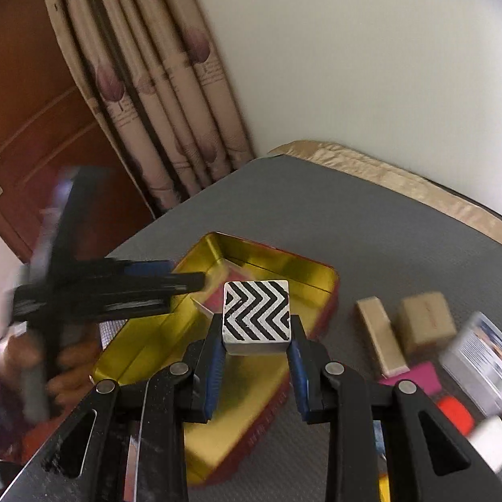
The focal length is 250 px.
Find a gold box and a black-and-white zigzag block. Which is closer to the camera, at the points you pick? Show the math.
Gold box: at (147, 345), depth: about 25.4 cm
Black-and-white zigzag block: at (256, 325), depth: about 10.5 cm
Comparison: 10.5 < 25.4
Closer to the camera: black-and-white zigzag block
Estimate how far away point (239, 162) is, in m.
0.816
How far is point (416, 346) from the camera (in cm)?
17.3
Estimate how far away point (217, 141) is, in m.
0.748
